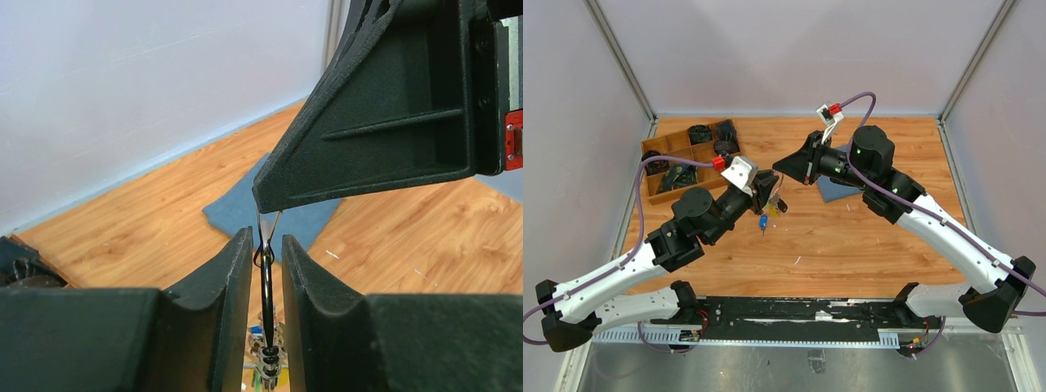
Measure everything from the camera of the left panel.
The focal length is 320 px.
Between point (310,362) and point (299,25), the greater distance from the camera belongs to point (299,25).
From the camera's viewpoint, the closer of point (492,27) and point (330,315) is point (330,315).
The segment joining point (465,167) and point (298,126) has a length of 63 mm.
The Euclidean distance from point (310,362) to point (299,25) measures 865 mm.
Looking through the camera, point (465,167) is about 116 mm away.
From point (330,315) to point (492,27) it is 109 mm.
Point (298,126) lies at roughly 122 mm from the camera.
